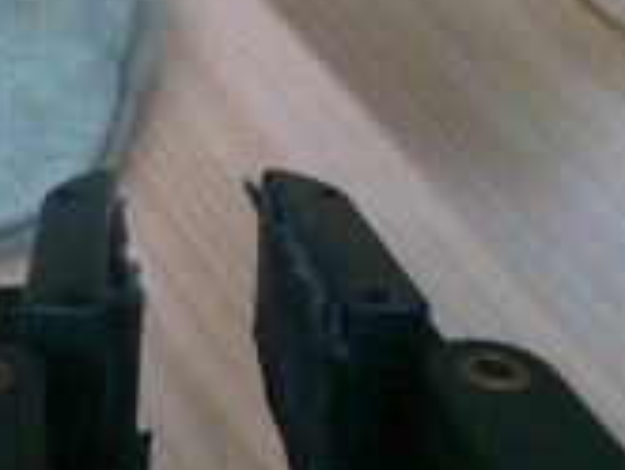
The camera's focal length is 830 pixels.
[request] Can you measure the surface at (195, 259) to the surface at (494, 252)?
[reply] 5.3cm
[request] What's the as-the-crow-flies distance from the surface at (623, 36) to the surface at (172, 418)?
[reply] 10.8cm
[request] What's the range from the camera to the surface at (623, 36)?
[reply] 16.5cm
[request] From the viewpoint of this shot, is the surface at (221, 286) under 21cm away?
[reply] yes
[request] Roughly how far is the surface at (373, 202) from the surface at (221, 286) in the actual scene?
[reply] 3.2cm
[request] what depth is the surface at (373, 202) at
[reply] 15.7cm
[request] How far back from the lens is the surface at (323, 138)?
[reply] 15.8cm
